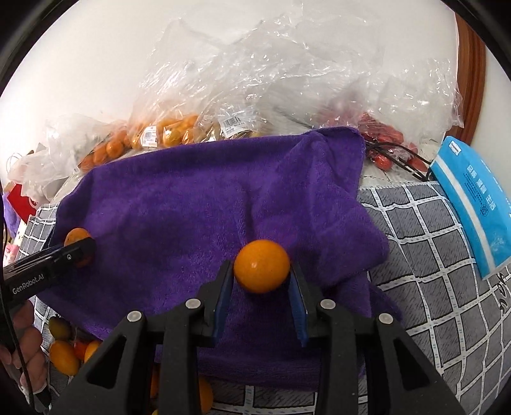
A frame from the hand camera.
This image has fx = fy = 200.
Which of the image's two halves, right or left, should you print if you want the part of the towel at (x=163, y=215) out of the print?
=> right
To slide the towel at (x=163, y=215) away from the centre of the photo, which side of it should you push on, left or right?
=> right
